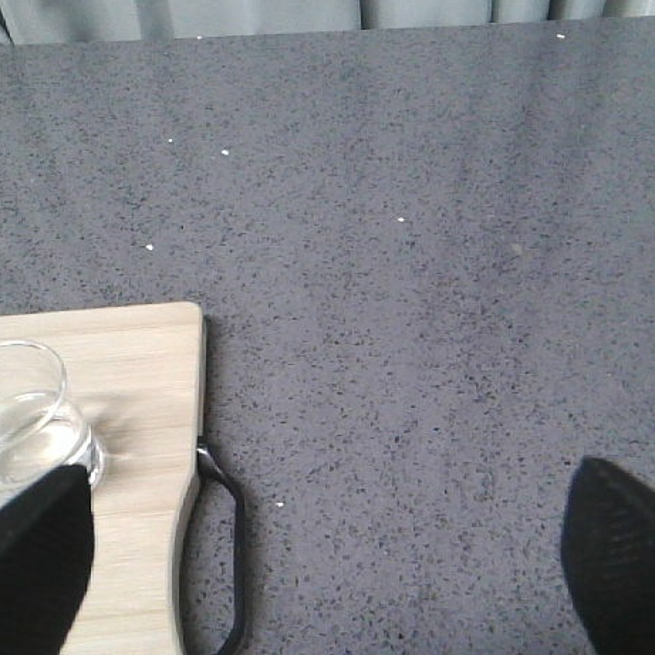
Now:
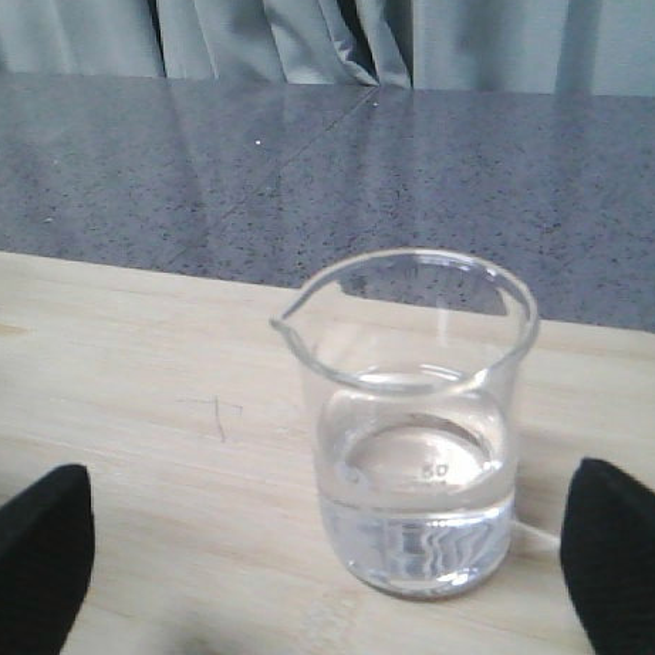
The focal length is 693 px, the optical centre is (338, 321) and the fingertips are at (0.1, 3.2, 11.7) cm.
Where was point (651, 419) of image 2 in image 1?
[181, 366]
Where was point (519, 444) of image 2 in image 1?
[107, 406]
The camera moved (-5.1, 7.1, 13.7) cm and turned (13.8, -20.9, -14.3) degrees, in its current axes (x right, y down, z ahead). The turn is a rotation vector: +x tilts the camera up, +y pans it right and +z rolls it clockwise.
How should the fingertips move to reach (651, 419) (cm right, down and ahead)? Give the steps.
In image 1: (181, 366)
Lens distortion: small
With the camera's turn undone = (181, 366) rotated by (-13.8, 20.9, 14.3) degrees = (407, 527)
Parallax in x = 407 − 651 = -244 px
Pixels from centre = 407 − 338 = 69 px
Depth = (focal length × move right − pixels from centre × move ahead) ÷ parallax = (693 × (-5.1) − 69 × 13.7) ÷ (-244) = (-3534.3 − 945.3) ÷ (-244) = -4479.6 ÷ (-244) = 18.4 cm
Right of the camera = (x − centre x) × depth ÷ focal length = (651 − 338) × 18.4 ÷ 693 = 8.3 cm
Down from the camera = (y − centre y) × depth ÷ focal length = (419 − 321) × 18.4 ÷ 693 = 2.6 cm
From the fingertips = (right, down, depth) − fingertips = (8.3, 2.6, 18.4) − (0.1, 3.2, 11.7) = (8.2, -0.6, 6.7) cm
Would closing now pinch that exact spot? no
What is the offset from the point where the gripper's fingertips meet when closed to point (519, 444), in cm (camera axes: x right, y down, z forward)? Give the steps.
In image 1: (107, 406)
Lens distortion: small
With the camera's turn undone = (107, 406) rotated by (-13.8, 20.9, 14.3) degrees = (327, 544)
Parallax in x = 327 − 519 = -192 px
Pixels from centre = 327 − 338 = -11 px
Depth = (focal length × move right − pixels from centre × move ahead) ÷ parallax = (693 × (-5.1) − (-11) × 13.7) ÷ (-192) = (-3534.3 − (-150.7)) ÷ (-192) = -3383.6 ÷ (-192) = 17.6 cm
Right of the camera = (x − centre x) × depth ÷ focal length = (519 − 338) × 17.6 ÷ 693 = 4.6 cm
Down from the camera = (y − centre y) × depth ÷ focal length = (444 − 321) × 17.6 ÷ 693 = 3.1 cm
From the fingertips = (right, down, depth) − fingertips = (4.6, 3.1, 17.6) − (0.1, 3.2, 11.7) = (4.5, -0.1, 5.9) cm
Would closing now pinch that exact spot? no
